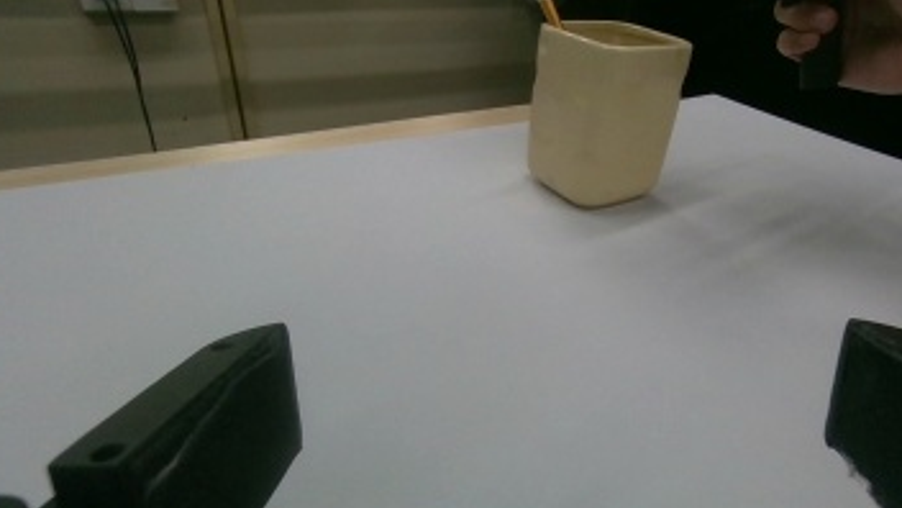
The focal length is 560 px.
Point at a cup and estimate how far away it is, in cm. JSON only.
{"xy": [611, 62], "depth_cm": 33.5}
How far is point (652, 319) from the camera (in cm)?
29.7
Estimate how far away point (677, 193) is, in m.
0.44
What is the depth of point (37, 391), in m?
0.22
